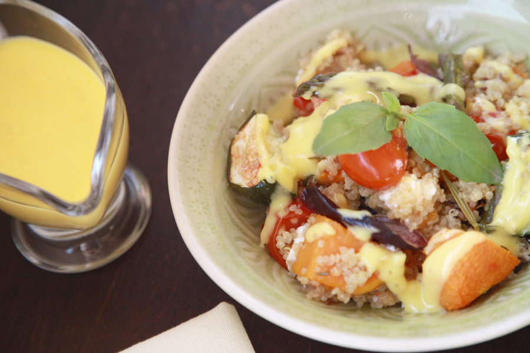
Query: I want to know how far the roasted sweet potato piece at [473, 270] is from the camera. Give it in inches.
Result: around 9.7 inches
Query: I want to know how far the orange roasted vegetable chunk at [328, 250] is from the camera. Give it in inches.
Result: around 10.2 inches
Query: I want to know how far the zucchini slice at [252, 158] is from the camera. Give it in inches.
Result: around 11.4 inches
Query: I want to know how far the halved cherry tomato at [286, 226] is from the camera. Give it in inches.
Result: around 11.2 inches
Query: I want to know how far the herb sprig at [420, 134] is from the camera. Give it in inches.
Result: around 10.3 inches
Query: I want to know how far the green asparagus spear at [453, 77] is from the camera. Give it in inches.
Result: around 12.1 inches
